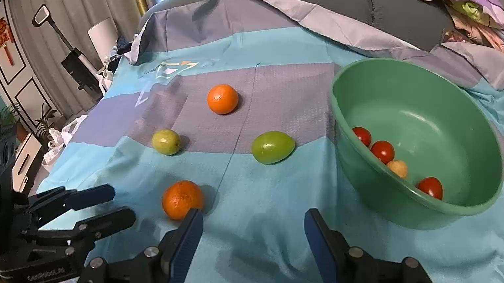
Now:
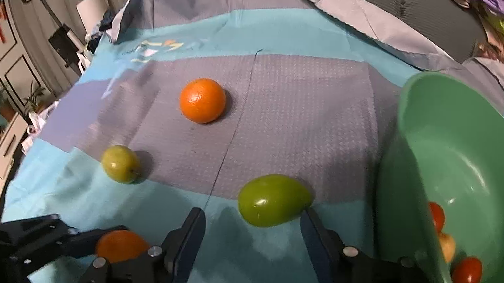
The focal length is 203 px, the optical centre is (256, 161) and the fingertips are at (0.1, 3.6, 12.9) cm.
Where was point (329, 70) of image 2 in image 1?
[307, 72]
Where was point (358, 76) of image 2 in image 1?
[327, 73]
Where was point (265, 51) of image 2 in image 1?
[262, 64]
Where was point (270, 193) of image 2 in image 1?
[271, 140]
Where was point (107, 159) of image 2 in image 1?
[158, 137]
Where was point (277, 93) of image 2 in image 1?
[273, 91]
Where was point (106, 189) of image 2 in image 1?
[154, 162]
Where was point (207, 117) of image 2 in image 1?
[227, 109]
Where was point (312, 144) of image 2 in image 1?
[297, 117]
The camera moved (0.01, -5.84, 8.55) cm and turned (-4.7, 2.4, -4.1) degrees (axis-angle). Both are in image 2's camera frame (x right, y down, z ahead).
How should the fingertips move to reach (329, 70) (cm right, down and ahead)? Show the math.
Same point in image 1: (307, 72)
Lens distortion: large, but it mostly cancels out here
With the camera's turn undone = (307, 72) rotated by (4.7, -2.4, 4.1) degrees = (307, 56)
Shift in x = 307 - 329 = -22 px
Pixels from centre = 307 - 256 = 51 px
Depth = (focal length * move right - pixels from centre * move ahead) / shift = (203 * 0.01 - 51 * 8.55) / (-22) = (2.03 - 436.05) / (-22) = -434.02 / (-22) = 19.7 cm
Right of the camera ≈ 8.1 cm
Down from the camera ≈ -10.0 cm
From the fingertips = (right, down, depth) - fingertips = (8.1, -10.0, 19.7) - (0.1, 3.6, 12.9) = (8.0, -13.6, 6.8) cm
Would closing now pinch that exact spot? no
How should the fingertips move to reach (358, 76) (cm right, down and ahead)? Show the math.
Same point in image 1: (327, 73)
Lens distortion: too large to triangulate
Estimated depth ≈ 17.2 cm
Right of the camera ≈ 10.3 cm
Down from the camera ≈ -8.6 cm
From the fingertips = (right, down, depth) - fingertips = (10.3, -8.6, 17.2) - (0.1, 3.6, 12.9) = (10.2, -12.2, 4.3) cm
Would closing now pinch that exact spot? no
